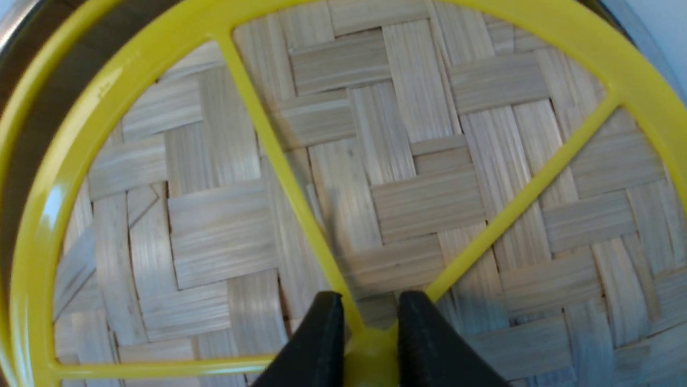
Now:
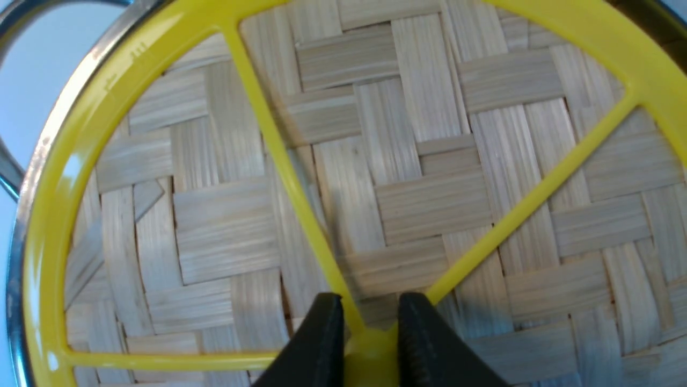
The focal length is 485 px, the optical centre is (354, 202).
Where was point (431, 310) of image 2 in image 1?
on the gripper
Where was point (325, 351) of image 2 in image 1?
on the gripper
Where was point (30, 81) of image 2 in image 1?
out of view
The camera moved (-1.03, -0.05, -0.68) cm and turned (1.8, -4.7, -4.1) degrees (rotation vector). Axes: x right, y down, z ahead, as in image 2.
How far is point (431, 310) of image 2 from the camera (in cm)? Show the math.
In image 1: it moves with the camera, so can't triangulate
Depth ≈ 10.3 cm
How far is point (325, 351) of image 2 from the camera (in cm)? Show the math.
In image 1: it moves with the camera, so can't triangulate
Depth ≈ 8.7 cm
